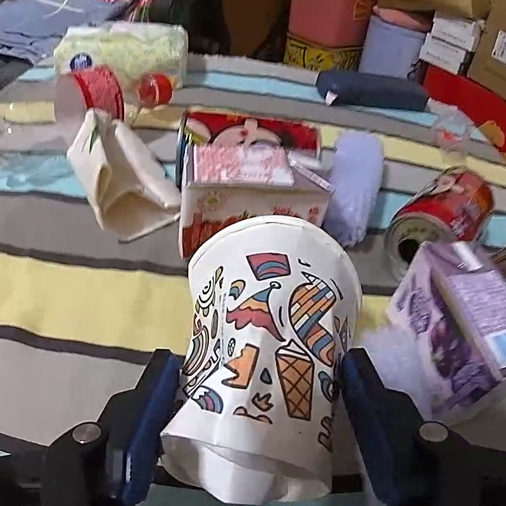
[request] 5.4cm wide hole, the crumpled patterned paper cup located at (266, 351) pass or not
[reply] yep
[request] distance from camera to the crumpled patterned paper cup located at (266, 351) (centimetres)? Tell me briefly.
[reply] Looks like 9.4cm.
